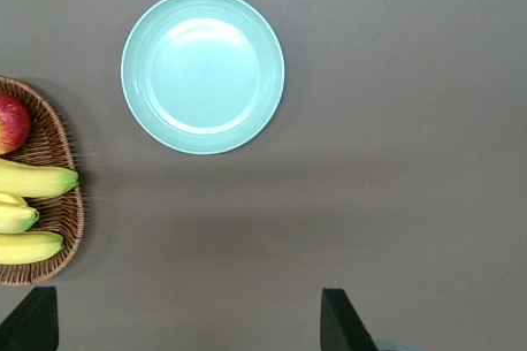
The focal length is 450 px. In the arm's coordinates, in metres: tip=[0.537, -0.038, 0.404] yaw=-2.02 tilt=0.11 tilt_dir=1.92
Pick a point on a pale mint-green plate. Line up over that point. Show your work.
Pale mint-green plate: at (204, 60)
Where the gripper would land: (235, 125)
Error right in the image ≈ -0.040 m
Error up in the image ≈ 0.080 m
Image right, in the arm's axes = (cos(yaw), sin(yaw)) = (cos(-2.02), sin(-2.02)) = (-0.434, -0.901)
Image up, in the arm's axes = (-sin(yaw), cos(yaw)) = (0.901, -0.434)
Move = error right × image right + error up × image up = -0.040 × (-0.434, -0.901) + 0.080 × (0.901, -0.434) = (0.089, 0.001) m
Target = tip + move = (0.537, -0.038) + (0.089, 0.001) = (0.626, -0.037) m
Distance to move = √(0.089² + 0.001²) = 0.089 m
Already lined up (within 0.02 m)? 0.089 ≥ 0.02, so no
